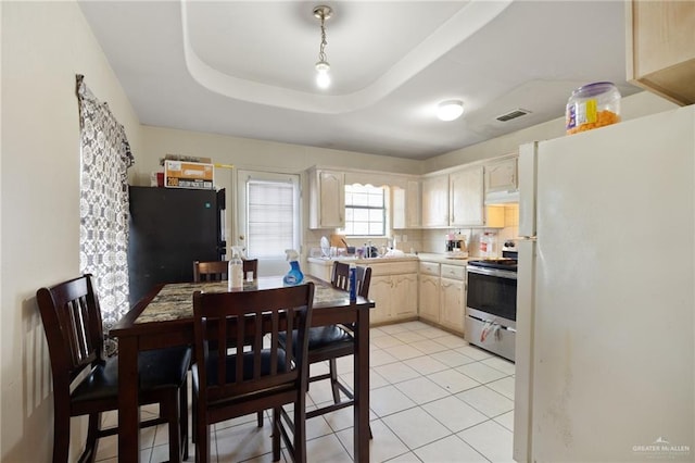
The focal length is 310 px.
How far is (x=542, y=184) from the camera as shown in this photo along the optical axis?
4.75 feet

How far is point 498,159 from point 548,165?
94.9 inches

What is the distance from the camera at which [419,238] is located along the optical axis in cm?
514

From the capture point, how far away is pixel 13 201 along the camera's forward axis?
3.72 feet

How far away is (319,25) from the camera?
2.07 meters

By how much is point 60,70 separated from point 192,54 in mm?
1079

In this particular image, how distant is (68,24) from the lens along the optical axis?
1.60 m

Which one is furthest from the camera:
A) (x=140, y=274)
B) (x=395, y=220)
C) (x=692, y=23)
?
(x=395, y=220)

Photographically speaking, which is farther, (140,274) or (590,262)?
(140,274)

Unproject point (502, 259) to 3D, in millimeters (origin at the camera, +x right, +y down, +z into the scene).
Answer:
(1792, 321, 3570)

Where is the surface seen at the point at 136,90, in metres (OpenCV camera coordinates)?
(-1.84, -1.22, 2.68)

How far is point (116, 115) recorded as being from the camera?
2.49 metres

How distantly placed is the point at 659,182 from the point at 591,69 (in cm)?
179

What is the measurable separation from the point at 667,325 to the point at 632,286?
5.9 inches

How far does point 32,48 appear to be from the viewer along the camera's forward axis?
126 centimetres

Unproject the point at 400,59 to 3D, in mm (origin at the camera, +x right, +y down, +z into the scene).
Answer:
(422, -1380, 2471)

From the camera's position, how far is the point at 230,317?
141 centimetres

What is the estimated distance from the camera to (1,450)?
104cm

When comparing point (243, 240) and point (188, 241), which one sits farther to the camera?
point (243, 240)

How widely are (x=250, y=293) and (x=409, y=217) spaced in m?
3.75

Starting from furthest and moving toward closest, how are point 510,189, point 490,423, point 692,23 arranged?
point 510,189 > point 490,423 > point 692,23

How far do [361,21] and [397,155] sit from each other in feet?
10.1

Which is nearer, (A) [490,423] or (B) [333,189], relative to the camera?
(A) [490,423]
